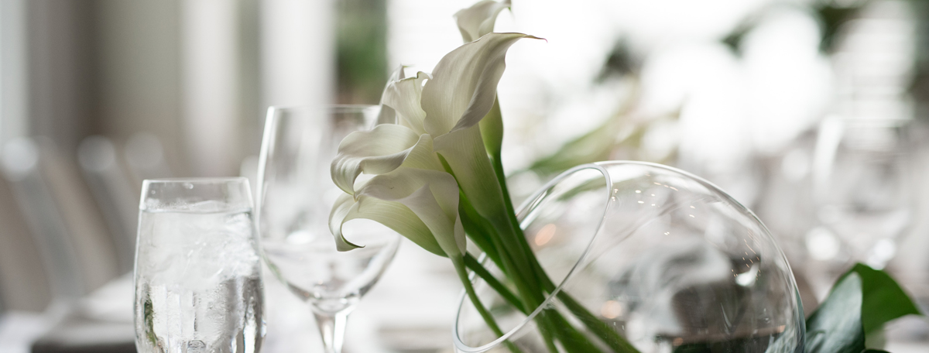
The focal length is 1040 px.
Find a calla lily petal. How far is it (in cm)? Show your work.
Location: (465, 83)
Edge pixels: (427, 131), (505, 33)
Apparent size = √((505 - 427)² + (131 - 33)²) = 125 px
Real size ≈ 7.0 cm
Depth = focal length × real size / apparent size = 1040 × 7.0 / 125 = 58.2 cm
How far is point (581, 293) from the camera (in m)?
0.578
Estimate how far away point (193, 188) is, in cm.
69.1
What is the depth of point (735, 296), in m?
0.597
